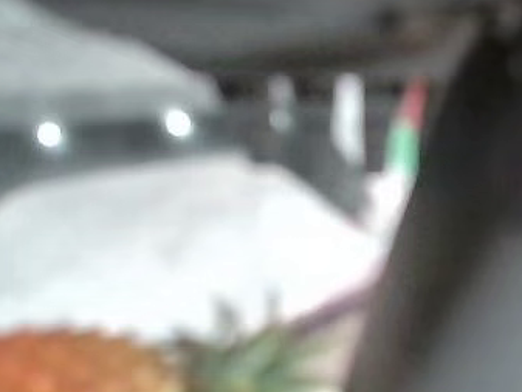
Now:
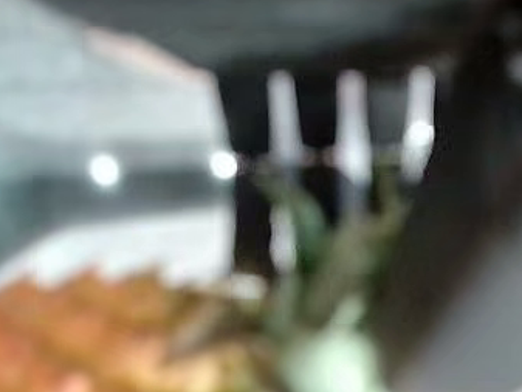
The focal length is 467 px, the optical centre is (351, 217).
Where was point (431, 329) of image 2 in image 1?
on the gripper
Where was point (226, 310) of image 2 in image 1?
moved
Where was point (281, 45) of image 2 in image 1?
on the gripper
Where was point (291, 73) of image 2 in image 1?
on the gripper
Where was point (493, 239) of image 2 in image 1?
on the gripper
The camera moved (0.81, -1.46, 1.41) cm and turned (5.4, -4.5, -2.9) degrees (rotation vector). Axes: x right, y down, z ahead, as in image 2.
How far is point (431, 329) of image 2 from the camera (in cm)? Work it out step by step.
Match in image 1: it moves with the camera, so can't triangulate
Depth ≈ 7.2 cm
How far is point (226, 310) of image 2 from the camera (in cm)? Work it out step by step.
Match in image 1: it moved, so can't triangulate
Depth ≈ 12.5 cm
